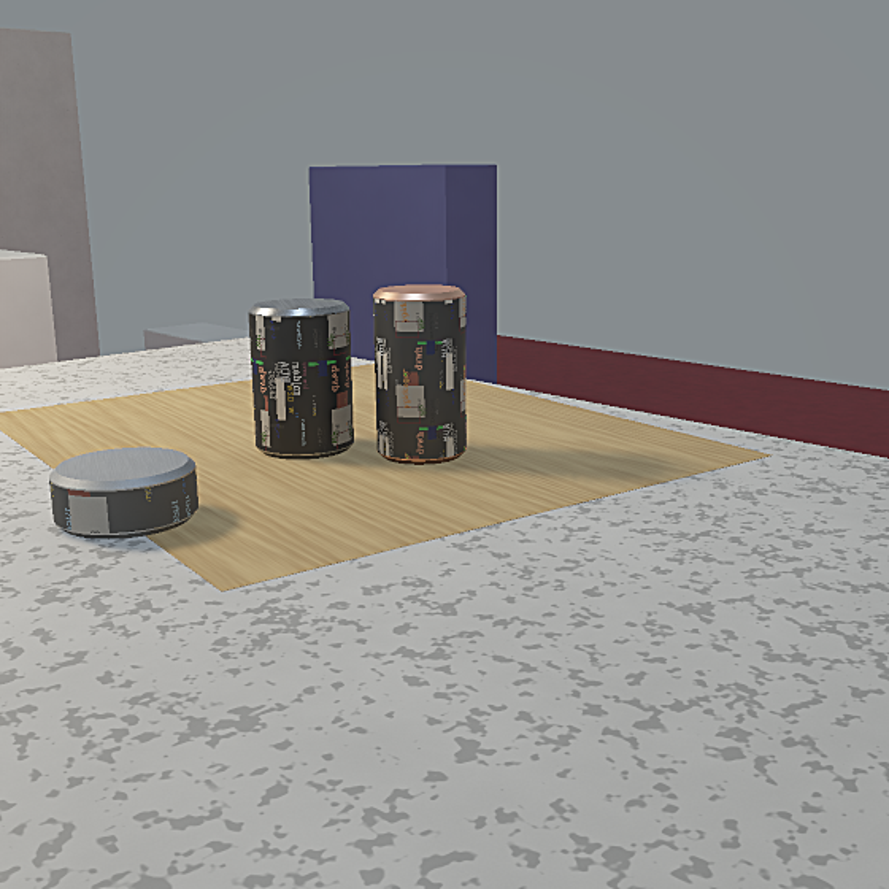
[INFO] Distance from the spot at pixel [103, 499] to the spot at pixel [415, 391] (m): 0.233 m
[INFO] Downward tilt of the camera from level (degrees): 14 degrees
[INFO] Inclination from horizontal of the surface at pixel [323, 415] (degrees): 90 degrees
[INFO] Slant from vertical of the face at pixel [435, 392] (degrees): 0 degrees
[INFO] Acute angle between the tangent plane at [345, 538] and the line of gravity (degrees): 90 degrees
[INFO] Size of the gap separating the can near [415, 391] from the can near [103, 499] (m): 0.153 m
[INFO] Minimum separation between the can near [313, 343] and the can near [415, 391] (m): 0.022 m
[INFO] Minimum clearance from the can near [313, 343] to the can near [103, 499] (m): 0.109 m
